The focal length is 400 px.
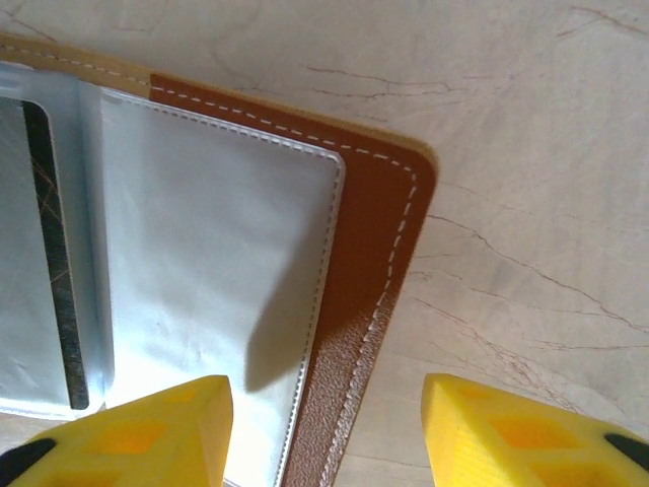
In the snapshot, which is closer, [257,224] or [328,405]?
[257,224]

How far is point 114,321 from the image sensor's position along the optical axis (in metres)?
0.10

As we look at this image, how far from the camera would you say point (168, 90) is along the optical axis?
8.1cm

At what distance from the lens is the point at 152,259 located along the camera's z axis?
95mm

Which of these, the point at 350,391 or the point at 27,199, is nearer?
the point at 27,199

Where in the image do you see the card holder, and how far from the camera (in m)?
(380, 254), 0.091 m

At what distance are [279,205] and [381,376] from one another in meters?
0.07

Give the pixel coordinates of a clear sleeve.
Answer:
(213, 254)

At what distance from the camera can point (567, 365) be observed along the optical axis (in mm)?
119

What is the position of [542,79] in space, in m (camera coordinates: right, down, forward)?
(0.047, -0.035, 0.084)

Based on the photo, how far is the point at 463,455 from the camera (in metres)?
0.07

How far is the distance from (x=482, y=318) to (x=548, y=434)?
4.7 centimetres

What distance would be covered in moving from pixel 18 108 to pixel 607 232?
13.5cm

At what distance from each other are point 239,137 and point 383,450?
0.386 feet

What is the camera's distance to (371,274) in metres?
0.09

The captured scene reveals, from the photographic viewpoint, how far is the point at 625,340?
11.4cm

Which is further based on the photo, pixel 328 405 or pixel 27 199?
pixel 328 405

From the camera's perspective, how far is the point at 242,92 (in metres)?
0.09

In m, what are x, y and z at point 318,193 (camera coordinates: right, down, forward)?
(0.000, -0.011, 0.086)
